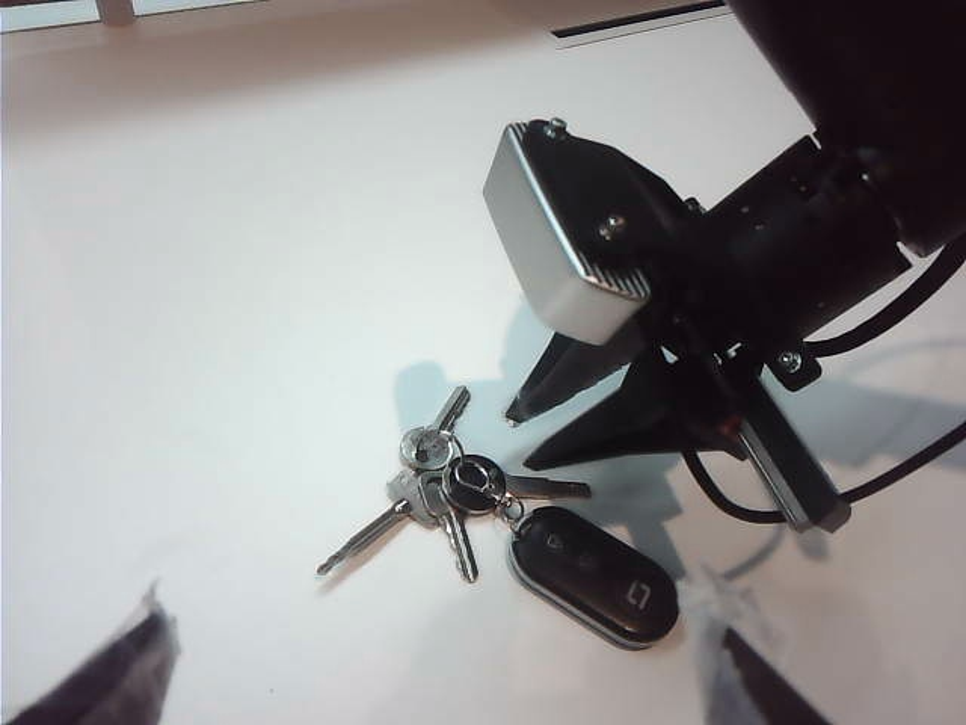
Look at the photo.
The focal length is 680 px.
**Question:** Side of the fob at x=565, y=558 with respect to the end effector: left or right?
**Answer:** right

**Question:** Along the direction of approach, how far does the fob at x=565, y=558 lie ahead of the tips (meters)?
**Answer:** 0.134

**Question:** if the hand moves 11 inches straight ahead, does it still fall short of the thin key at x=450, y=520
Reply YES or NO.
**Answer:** NO

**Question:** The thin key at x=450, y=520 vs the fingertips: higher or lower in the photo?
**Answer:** higher

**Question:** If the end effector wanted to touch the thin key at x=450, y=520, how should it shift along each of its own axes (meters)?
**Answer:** 0.011 left, then 0.113 down, then 0.151 forward

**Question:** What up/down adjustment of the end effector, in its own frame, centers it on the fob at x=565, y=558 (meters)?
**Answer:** 0.117 down

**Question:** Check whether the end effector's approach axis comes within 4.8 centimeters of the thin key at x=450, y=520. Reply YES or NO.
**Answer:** NO

